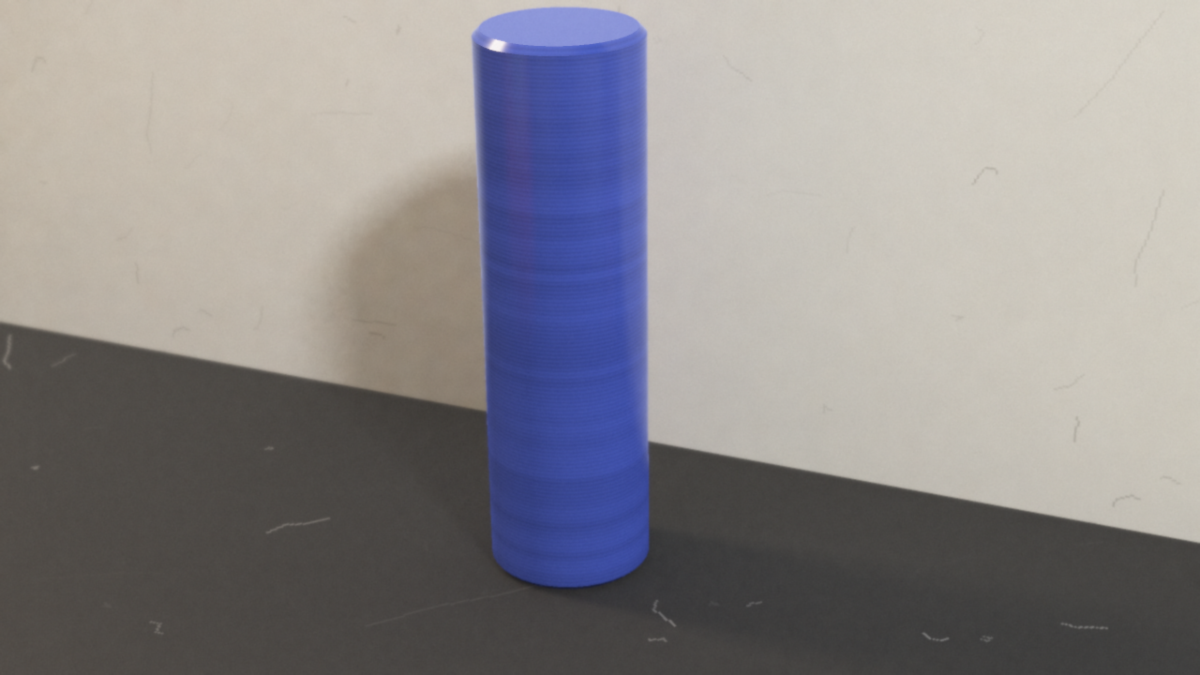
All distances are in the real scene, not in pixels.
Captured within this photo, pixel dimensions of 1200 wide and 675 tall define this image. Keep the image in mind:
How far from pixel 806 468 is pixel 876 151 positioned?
0.200 feet

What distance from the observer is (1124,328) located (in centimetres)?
29.6

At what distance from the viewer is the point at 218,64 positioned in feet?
1.14

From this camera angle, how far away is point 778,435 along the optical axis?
12.96 inches

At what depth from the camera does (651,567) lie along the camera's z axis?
299 millimetres

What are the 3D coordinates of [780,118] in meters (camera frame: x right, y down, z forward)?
(0.030, -0.036, 0.306)

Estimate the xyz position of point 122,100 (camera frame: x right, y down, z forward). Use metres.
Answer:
(-0.093, -0.046, 0.361)

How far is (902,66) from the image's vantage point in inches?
11.59

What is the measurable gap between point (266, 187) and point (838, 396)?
0.385ft

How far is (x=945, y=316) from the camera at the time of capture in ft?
1.01

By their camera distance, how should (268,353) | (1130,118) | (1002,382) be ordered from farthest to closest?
1. (268,353)
2. (1002,382)
3. (1130,118)

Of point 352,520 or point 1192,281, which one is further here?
point 352,520

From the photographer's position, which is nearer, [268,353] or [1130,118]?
[1130,118]

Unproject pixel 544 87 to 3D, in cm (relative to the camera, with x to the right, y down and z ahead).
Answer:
(-0.8, -3.5, 26.0)

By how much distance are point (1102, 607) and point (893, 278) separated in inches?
2.49

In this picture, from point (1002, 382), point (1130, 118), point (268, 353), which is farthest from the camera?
point (268, 353)

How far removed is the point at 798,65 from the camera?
0.989ft

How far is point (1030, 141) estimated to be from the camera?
29.1 centimetres

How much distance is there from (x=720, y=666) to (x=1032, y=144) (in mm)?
95

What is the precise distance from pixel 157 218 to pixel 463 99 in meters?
0.08

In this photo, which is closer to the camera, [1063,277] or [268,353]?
[1063,277]

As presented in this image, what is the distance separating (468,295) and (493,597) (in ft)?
0.24

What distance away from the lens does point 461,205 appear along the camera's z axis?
338 mm
